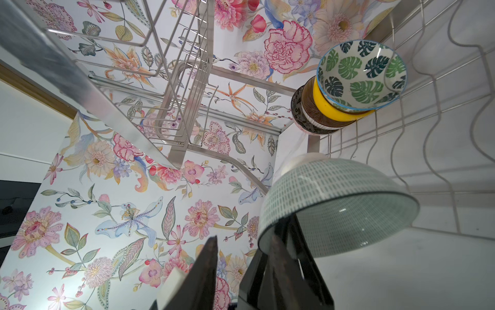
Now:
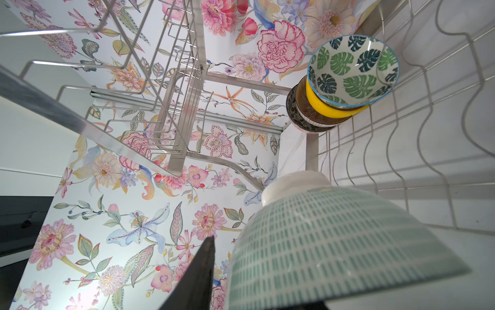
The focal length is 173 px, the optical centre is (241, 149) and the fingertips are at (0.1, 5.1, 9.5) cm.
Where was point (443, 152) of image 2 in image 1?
[449, 159]
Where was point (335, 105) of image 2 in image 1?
[342, 107]
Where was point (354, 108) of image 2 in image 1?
[361, 112]
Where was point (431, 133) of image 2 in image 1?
[437, 140]
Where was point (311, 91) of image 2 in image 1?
[318, 92]
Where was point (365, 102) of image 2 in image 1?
[372, 106]
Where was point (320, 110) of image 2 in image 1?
[326, 112]
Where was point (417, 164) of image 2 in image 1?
[422, 171]
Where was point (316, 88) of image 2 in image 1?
[323, 90]
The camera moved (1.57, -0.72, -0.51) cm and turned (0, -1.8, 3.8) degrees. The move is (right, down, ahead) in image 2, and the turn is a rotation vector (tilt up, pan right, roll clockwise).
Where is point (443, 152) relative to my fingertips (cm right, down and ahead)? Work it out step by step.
Same point in image 1: (449, 159)
Lens distortion: small
Corrected for the turn = (449, 159) rotated by (0, 1.8, -3.8) degrees = (463, 145)
Parallax in x = 463 - 443 = 20 px
Pixels from centre = 463 - 241 = 222 px
Depth = (focal length * move right - pixels from centre * move ahead) / parallax = (173 * 1.57 - 222 * (-0.51)) / 20 = (271.61 - (-113.22)) / 20 = 384.83 / 20 = 19.2 cm
Right of the camera = (x - centre x) * depth / focal length = (443 - 241) * 19.2 / 173 = 22.4 cm
Down from the camera = (y - centre y) * depth / focal length = (152 - 149) * 19.2 / 173 = 0.3 cm
Offset = (right, down, depth) - fingertips = (22.4, 0.3, 19.2) - (0.1, 5.1, 9.5) = (22.3, -4.8, 9.7) cm
Between the fingers? no
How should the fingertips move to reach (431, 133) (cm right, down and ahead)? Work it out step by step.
Same point in image 1: (437, 140)
Lens distortion: small
Corrected for the turn = (437, 140) rotated by (0, 1.8, -3.8) degrees = (449, 126)
Parallax in x = 449 - 431 = 18 px
Pixels from centre = 449 - 241 = 208 px
Depth = (focal length * move right - pixels from centre * move ahead) / parallax = (173 * 1.57 - 208 * (-0.51)) / 18 = (271.61 - (-106.08)) / 18 = 377.69 / 18 = 21.0 cm
Right of the camera: about 23.1 cm
Down from the camera: about -1.7 cm
Offset = (right, down, depth) - fingertips = (23.1, -1.7, 21.0) - (0.1, 5.1, 9.5) = (23.0, -6.8, 11.5) cm
Between the fingers? no
